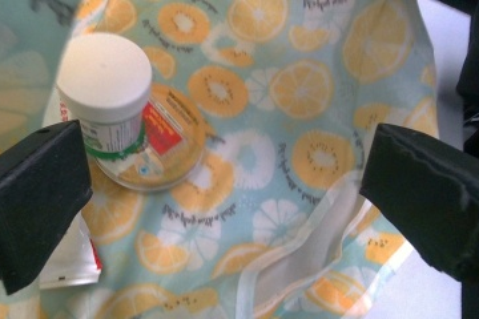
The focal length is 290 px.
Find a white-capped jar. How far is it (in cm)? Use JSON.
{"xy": [105, 69], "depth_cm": 12.5}
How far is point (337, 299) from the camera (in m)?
0.178
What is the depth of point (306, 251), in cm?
18.8
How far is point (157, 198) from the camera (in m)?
0.181
